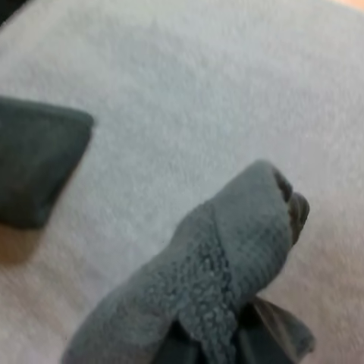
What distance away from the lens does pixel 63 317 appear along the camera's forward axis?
44.5 cm

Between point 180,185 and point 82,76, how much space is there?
184mm

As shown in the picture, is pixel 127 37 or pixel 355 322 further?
pixel 127 37

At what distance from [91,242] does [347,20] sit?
37.7cm

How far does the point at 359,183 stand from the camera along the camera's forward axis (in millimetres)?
454

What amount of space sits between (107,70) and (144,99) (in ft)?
0.206

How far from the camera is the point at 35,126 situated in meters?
0.504

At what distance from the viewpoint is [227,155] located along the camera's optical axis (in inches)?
19.11

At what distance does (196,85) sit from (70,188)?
18.1 centimetres

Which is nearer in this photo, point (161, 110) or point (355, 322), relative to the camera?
point (355, 322)

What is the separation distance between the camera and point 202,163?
19.11 inches

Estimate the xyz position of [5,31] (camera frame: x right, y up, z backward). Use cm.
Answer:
(-22.0, 18.7, -59.2)

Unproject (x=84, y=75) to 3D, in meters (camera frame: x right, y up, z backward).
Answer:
(-0.115, 0.125, -0.550)

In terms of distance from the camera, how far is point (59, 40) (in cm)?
57.6

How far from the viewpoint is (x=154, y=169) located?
49.1 cm

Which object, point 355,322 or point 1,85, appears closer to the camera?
point 355,322

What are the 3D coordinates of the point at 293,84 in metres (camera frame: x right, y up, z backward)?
(0.122, 0.107, -0.507)

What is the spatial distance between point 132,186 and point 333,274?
0.218 metres

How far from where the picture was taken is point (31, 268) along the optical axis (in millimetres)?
467

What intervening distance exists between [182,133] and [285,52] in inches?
5.92

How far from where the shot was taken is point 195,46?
0.545 m
